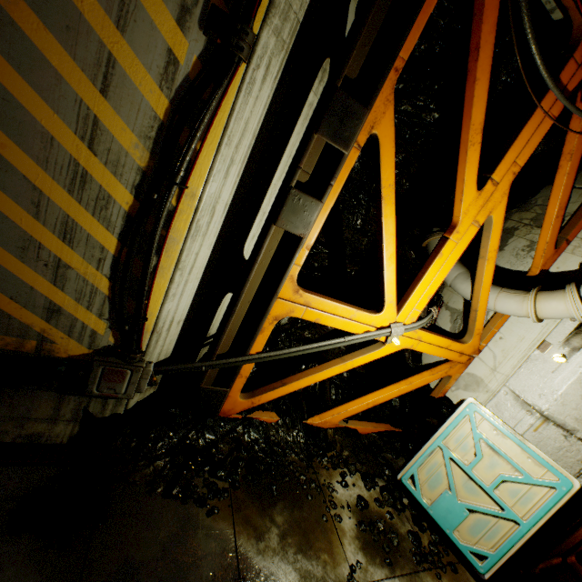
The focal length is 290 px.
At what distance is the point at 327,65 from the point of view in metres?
3.59

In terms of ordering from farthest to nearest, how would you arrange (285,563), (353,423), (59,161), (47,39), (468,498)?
(353,423), (468,498), (285,563), (59,161), (47,39)

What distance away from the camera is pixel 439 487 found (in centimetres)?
485

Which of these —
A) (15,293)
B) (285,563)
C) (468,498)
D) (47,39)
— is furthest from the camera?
(468,498)

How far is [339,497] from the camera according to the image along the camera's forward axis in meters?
4.54

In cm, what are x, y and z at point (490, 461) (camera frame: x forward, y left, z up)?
(459, -315, -269)

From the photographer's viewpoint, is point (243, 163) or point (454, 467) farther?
point (454, 467)

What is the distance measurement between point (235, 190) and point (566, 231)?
5.70 metres

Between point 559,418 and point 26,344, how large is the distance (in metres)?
7.20

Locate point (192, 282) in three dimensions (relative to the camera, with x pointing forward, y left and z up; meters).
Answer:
(3.66, 1.24, 0.11)

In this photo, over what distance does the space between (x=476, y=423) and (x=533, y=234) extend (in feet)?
12.5

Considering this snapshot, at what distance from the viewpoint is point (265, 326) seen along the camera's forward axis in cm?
406

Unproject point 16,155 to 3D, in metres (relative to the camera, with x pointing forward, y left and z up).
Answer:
(2.46, 2.32, 1.14)

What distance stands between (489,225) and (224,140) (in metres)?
4.07

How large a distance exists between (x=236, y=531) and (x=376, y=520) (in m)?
2.23

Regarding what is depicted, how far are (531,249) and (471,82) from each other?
3774mm

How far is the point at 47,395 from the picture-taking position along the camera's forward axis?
3.54 metres

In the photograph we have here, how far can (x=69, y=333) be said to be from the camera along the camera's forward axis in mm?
3285

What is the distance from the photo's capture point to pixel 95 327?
334cm

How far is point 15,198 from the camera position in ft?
8.50

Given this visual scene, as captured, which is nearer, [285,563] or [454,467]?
[285,563]

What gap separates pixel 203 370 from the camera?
3.99 meters

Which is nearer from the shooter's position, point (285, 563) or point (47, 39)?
point (47, 39)
